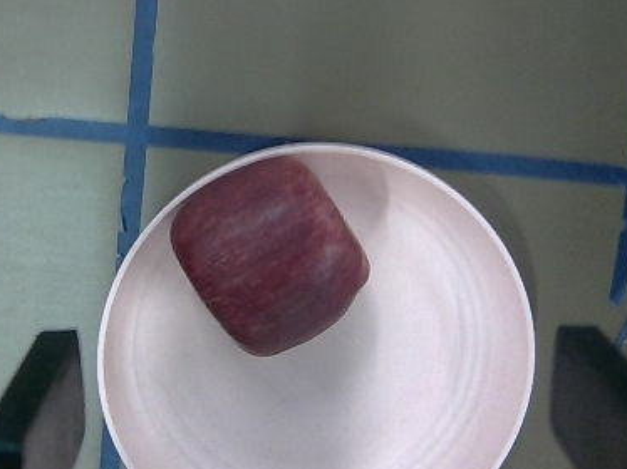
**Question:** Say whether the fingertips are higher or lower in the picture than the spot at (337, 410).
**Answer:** higher

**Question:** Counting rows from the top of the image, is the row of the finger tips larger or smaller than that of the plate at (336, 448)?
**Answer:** smaller

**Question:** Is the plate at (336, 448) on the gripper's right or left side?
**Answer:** right

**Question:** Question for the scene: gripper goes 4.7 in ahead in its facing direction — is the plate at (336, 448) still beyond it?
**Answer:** yes

